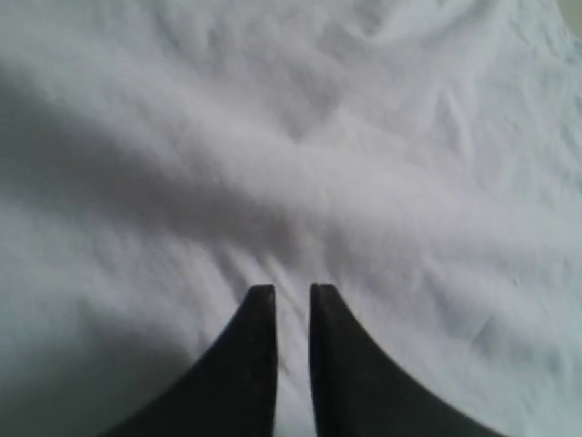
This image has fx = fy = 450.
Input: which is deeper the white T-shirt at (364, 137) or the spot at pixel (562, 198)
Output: spot at pixel (562, 198)
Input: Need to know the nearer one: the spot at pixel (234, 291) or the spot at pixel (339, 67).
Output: spot at pixel (234, 291)
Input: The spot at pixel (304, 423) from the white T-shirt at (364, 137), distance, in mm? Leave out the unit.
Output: 105
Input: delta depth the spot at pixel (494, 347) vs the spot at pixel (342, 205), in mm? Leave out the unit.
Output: 28
